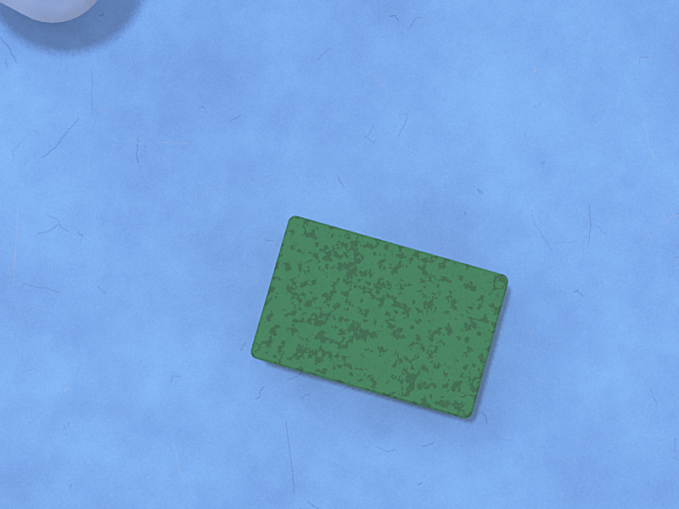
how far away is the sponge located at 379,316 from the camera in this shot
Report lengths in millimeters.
About 510mm
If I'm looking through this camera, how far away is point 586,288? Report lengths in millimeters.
About 545mm
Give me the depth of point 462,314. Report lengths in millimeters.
About 510mm
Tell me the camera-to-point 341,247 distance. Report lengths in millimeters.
About 512mm
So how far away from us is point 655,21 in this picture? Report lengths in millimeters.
About 553mm
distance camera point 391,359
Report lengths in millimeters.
About 509mm
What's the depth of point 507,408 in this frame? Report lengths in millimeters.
About 541mm
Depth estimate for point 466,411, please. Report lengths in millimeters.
About 507mm
